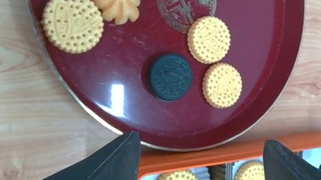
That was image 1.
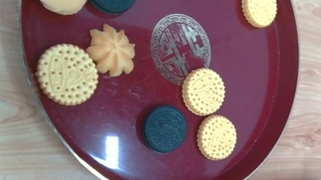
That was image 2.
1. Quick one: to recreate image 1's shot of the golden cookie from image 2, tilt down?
Yes
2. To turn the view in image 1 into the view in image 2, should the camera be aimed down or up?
Up
